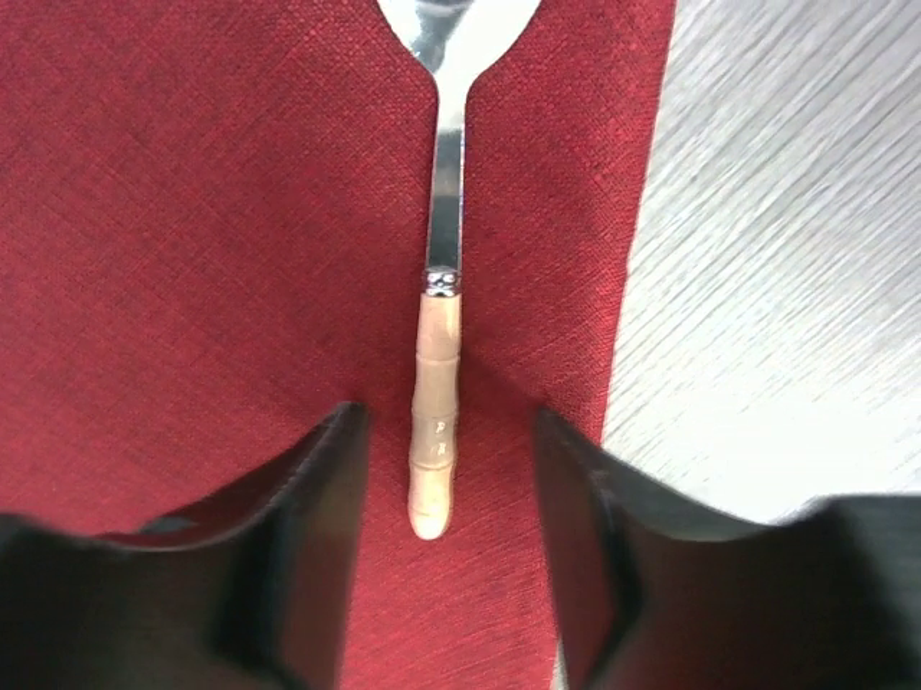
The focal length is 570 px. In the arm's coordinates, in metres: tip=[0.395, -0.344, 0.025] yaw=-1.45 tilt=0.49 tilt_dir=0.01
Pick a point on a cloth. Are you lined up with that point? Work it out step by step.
Cloth: at (216, 161)
Spot straight below the gripper: (449, 417)
Offset right in the image ≈ -0.048 m
Offset up in the image ≈ 0.065 m
Image right, in the arm's axes = (cos(yaw), sin(yaw)) = (cos(-1.45), sin(-1.45)) = (0.121, -0.993)
Image up, in the arm's axes = (-sin(yaw), cos(yaw)) = (0.993, 0.121)
Move = offset right × image right + offset up × image up = -0.048 × (0.121, -0.993) + 0.065 × (0.993, 0.121) = (0.059, 0.056) m
Goal = tip + move = (0.395, -0.344) + (0.059, 0.056) = (0.454, -0.288) m
Distance to move = √(0.059² + 0.056²) = 0.081 m
Lined up (within 0.02 m)? 0.081 ≥ 0.02, so no
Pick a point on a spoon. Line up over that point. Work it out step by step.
Spoon: at (455, 36)
Spot straight below the gripper: (449, 417)
Offset right in the image ≈ 0.002 m
Offset up in the image ≈ 0.088 m
Image right, in the arm's axes = (cos(yaw), sin(yaw)) = (cos(-1.45), sin(-1.45)) = (0.121, -0.993)
Image up, in the arm's axes = (-sin(yaw), cos(yaw)) = (0.993, 0.121)
Move = offset right × image right + offset up × image up = 0.002 × (0.121, -0.993) + 0.088 × (0.993, 0.121) = (0.088, 0.009) m
Goal = tip + move = (0.395, -0.344) + (0.088, 0.009) = (0.483, -0.335) m
Distance to move = √(0.088² + 0.009²) = 0.088 m
Lined up before moving (within 0.02 m)? 0.088 ≥ 0.02, so no
